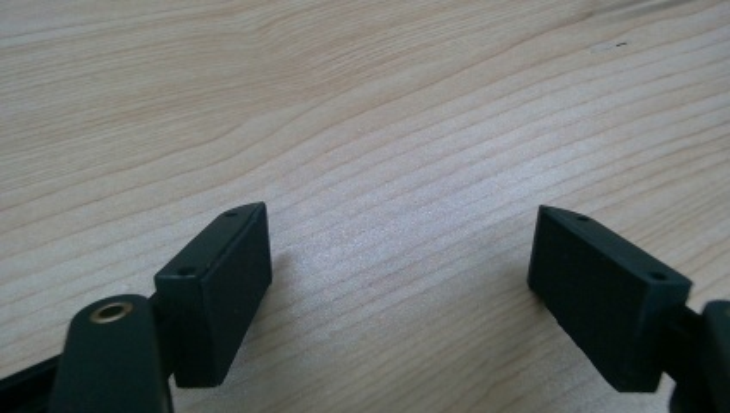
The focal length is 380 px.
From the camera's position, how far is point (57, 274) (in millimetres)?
110

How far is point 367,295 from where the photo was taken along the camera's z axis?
0.109m

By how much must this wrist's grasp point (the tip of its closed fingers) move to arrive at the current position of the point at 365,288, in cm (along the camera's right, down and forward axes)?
(-0.9, 1.7, -0.3)

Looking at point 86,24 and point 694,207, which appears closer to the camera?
point 694,207

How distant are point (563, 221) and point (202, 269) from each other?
0.075 meters

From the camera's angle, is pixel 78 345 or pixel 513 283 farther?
pixel 513 283

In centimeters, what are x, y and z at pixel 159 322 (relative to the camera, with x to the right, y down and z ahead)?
(-3.5, 2.0, 6.3)

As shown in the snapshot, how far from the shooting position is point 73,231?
0.116m

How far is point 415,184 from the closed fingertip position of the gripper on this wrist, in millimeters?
21

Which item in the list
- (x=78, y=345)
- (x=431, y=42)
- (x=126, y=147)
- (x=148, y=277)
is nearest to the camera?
(x=78, y=345)

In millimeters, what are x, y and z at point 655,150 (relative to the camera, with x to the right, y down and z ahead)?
(105, -20, 134)

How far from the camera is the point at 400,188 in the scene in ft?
0.411

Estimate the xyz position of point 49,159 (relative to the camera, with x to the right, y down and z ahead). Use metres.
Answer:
(-0.109, -0.016, 0.128)

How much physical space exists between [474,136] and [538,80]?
0.041 metres

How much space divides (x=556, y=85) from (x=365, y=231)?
98 mm

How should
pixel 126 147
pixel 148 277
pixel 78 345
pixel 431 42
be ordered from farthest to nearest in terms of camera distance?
pixel 431 42 > pixel 126 147 > pixel 148 277 > pixel 78 345

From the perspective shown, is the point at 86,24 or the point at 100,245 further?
the point at 86,24

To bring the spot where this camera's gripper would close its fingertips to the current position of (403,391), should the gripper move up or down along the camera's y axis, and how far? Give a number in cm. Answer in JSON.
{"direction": "down", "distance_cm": 4.1}

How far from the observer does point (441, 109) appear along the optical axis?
0.141 metres

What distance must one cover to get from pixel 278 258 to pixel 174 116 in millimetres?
70

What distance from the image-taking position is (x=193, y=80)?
0.145 meters

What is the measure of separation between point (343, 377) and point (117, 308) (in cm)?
5.9

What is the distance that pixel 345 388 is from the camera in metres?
0.098

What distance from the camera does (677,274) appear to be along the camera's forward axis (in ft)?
0.207

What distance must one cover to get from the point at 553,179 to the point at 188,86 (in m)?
0.139

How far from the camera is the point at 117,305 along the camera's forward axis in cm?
6.1

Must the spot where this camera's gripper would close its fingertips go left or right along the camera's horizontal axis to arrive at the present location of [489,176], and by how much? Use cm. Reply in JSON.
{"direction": "right", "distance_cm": 3.3}
